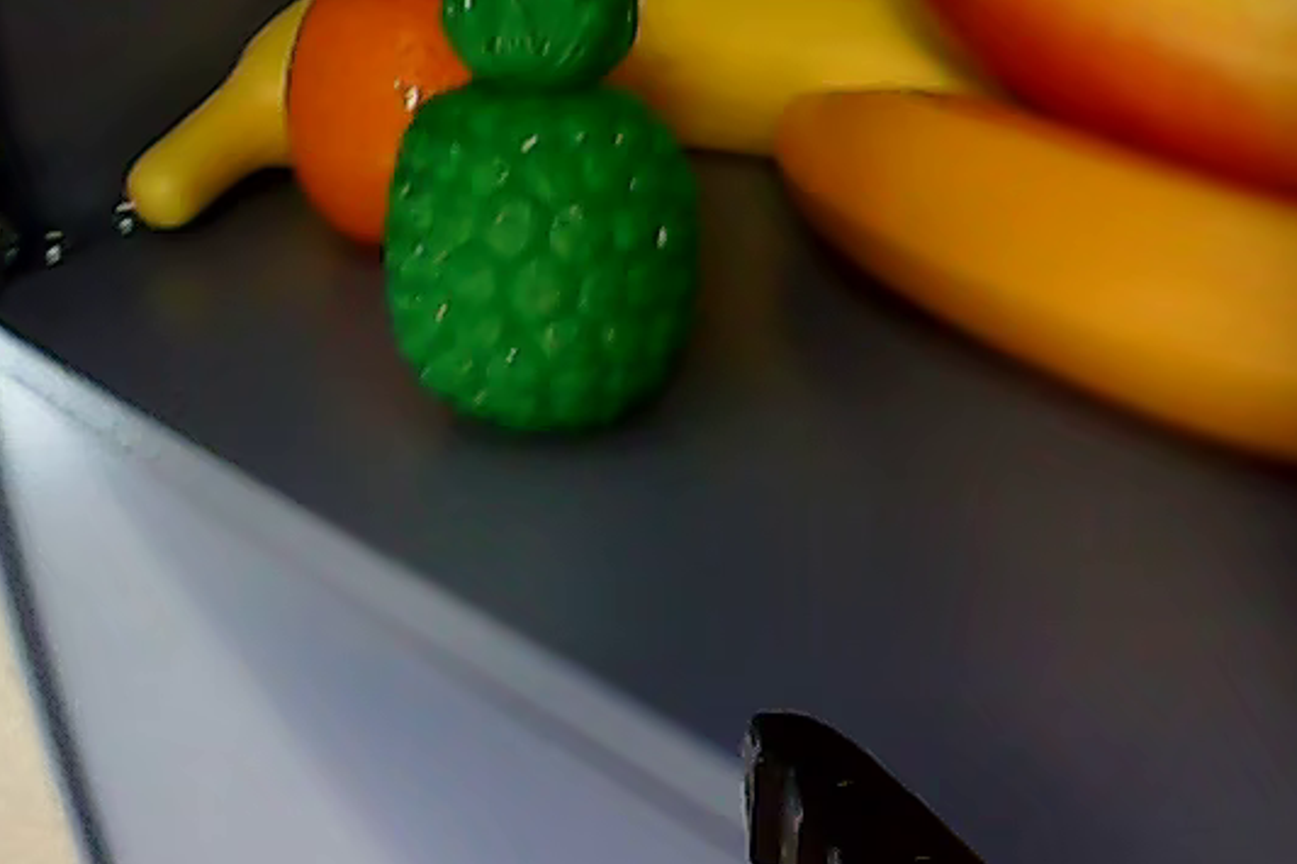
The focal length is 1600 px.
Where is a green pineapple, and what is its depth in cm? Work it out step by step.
Pixel: (538, 244)
Opposite edges: (397, 156), (685, 156)
Span in the image = 685 - 397 = 288 px
Real span ~ 3.5 cm
Distance = focal length * real span / span in the image = 1600 * 3.5 / 288 = 19.4 cm
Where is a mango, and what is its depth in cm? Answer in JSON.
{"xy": [1132, 1], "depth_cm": 18.5}
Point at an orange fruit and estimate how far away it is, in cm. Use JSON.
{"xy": [354, 91], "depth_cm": 24.0}
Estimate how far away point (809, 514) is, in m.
0.190
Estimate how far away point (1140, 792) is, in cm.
14.8
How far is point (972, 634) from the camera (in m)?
0.170
